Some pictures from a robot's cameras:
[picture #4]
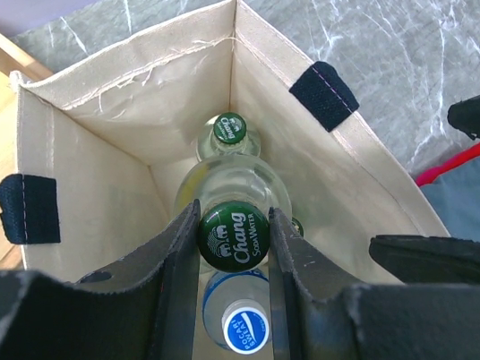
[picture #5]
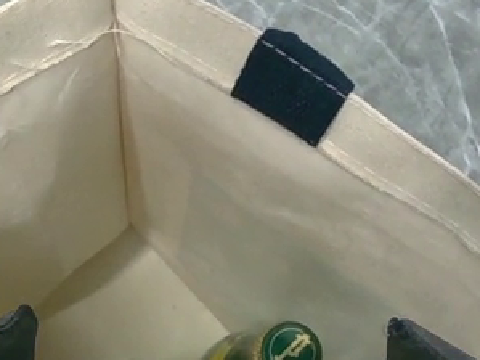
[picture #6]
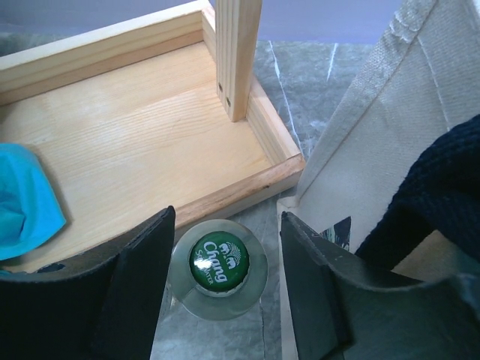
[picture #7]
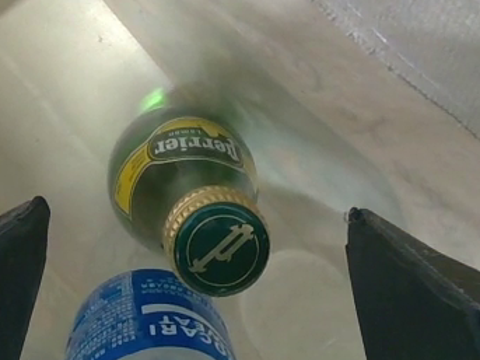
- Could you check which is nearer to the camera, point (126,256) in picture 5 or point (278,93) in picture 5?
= point (278,93) in picture 5
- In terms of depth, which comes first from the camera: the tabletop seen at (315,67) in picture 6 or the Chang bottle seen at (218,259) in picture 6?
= Chang bottle
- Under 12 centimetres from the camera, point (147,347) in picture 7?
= No
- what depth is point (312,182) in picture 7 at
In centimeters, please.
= 26.0
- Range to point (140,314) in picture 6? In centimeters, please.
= 9.9
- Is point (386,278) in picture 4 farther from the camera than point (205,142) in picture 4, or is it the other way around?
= point (205,142) in picture 4
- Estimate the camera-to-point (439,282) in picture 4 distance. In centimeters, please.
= 11.4
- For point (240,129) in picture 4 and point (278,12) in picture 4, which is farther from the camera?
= point (278,12) in picture 4
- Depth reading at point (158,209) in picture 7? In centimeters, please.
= 18.6
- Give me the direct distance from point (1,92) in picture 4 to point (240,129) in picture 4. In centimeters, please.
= 34.5
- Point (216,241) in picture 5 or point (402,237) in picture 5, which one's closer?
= point (402,237) in picture 5
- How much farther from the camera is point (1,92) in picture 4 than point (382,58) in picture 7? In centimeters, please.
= 35.3
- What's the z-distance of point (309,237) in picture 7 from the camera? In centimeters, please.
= 32.6
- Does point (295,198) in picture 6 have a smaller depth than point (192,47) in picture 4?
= No
